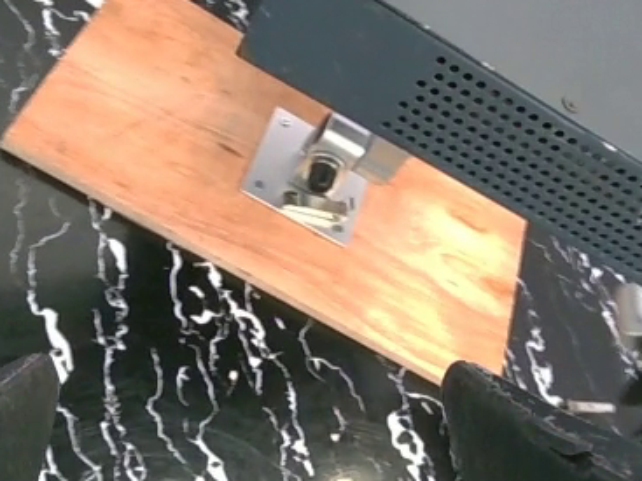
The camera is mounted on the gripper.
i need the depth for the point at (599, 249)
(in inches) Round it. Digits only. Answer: 10
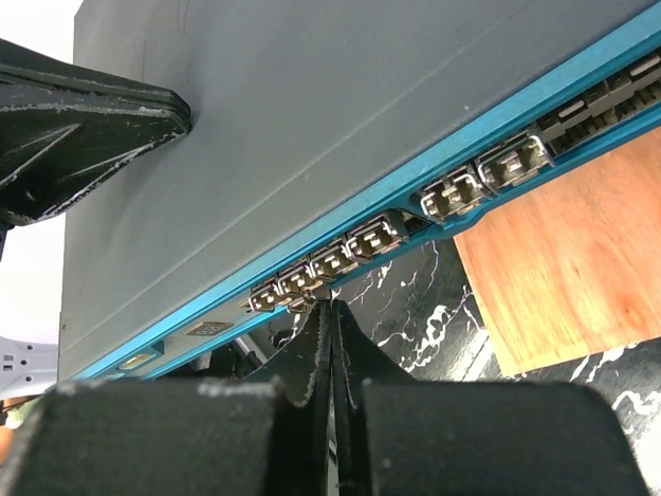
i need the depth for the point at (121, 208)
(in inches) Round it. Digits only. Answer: 8
